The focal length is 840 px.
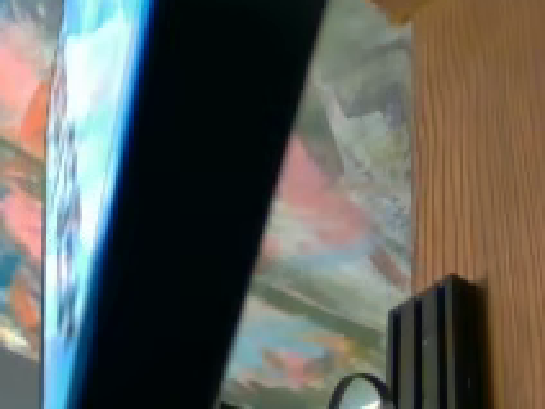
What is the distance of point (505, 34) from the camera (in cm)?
69.0

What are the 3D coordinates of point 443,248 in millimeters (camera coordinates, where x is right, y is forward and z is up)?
(115, 623, -31)

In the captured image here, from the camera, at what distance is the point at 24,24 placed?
0.94 metres

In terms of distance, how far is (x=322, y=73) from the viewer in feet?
3.10

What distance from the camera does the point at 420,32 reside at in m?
0.82

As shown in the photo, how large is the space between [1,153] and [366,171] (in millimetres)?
482

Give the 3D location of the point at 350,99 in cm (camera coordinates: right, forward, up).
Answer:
(8.1, 96.9, 11.7)

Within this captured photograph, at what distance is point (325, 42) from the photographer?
916 millimetres

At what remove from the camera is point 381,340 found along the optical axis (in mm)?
1303

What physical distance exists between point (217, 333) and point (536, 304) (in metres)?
0.48

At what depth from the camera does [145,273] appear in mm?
63

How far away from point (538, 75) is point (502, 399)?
0.781ft

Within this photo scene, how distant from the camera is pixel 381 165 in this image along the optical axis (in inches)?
40.88

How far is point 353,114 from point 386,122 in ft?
0.12

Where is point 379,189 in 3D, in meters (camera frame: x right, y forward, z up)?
(0.122, 1.067, 0.018)

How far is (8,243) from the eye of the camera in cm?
125.0
